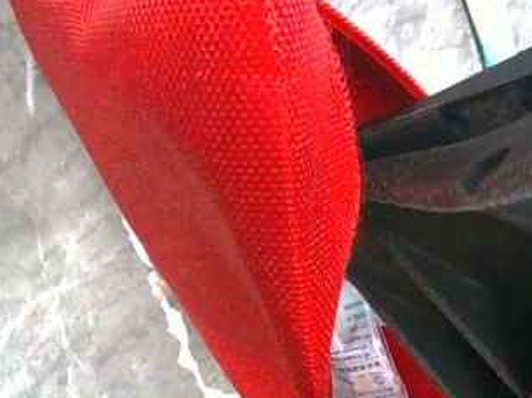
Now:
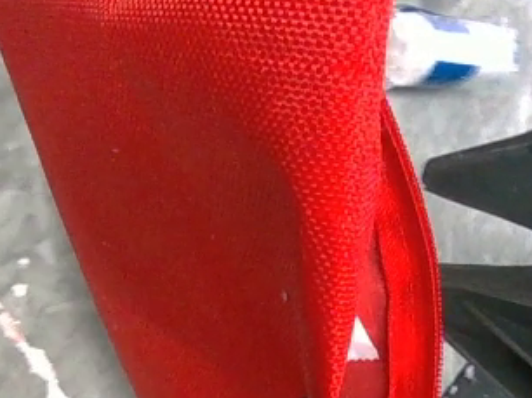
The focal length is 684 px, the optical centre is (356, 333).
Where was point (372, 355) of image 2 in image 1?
hidden
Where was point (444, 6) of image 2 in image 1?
out of view
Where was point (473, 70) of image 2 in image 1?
out of view
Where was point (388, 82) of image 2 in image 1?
out of view
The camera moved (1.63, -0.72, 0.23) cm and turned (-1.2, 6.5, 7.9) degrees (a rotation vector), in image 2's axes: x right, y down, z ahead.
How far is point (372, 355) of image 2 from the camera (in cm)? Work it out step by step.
Same point in image 1: hidden, so can't triangulate
Depth ≈ 18.9 cm
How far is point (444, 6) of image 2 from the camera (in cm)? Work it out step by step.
Same point in image 1: out of view, so can't triangulate
Depth ≈ 35.9 cm
